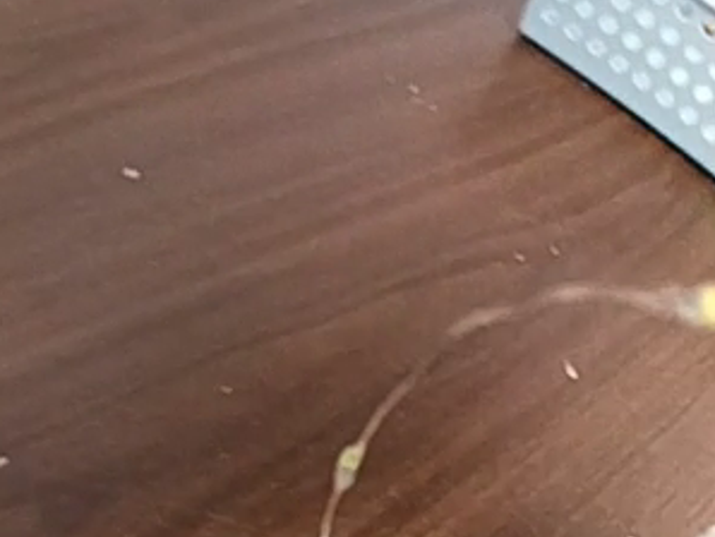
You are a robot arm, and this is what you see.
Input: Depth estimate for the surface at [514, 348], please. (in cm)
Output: 29.1
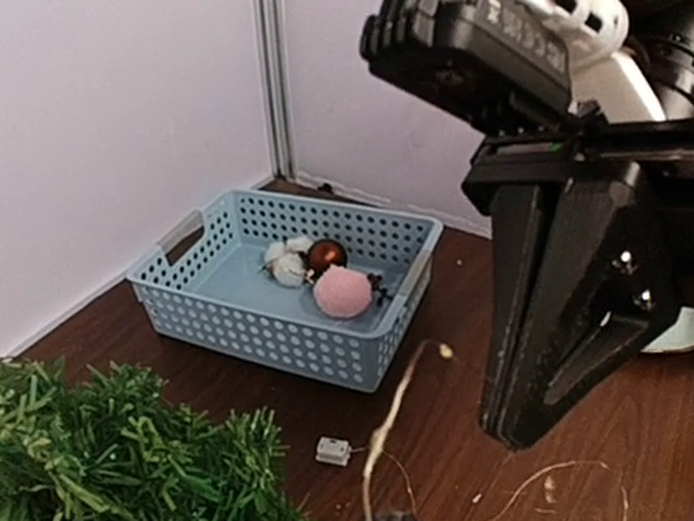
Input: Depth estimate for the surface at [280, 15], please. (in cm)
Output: 81.6
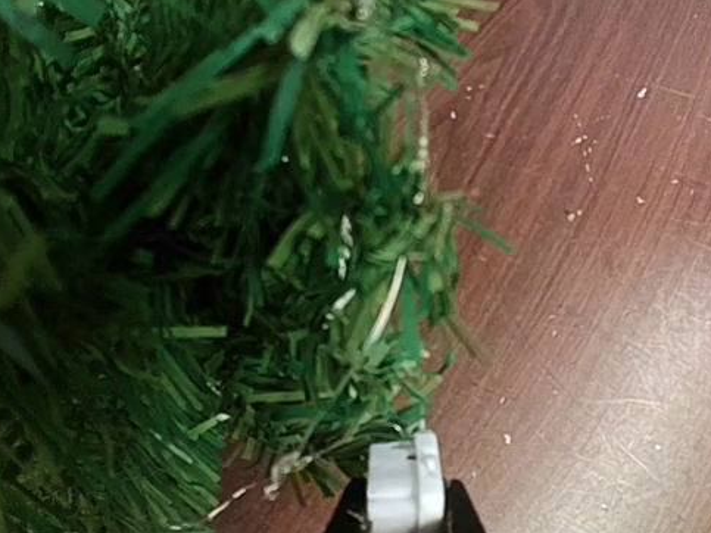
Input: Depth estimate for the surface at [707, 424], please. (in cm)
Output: 20.6
